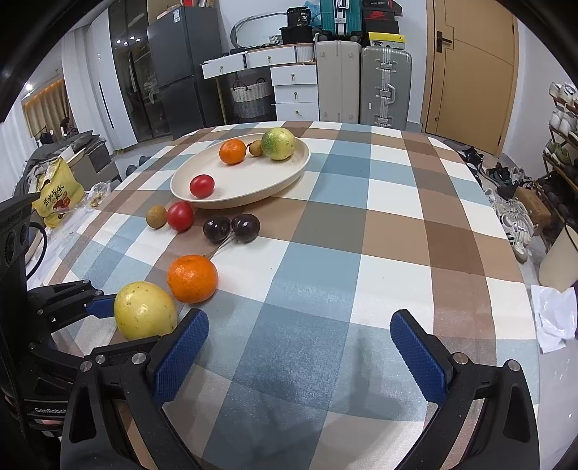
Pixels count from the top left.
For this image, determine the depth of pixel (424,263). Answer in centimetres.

Pixel (424,263) sits about 20 centimetres away.

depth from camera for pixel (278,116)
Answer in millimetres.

Approximately 1768 millimetres.

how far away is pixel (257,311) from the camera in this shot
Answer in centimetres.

Maybe 18 centimetres.

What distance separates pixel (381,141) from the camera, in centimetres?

Its depth is about 40 centimetres.

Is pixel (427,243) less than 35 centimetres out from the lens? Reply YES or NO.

YES

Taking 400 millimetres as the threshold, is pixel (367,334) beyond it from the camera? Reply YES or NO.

NO

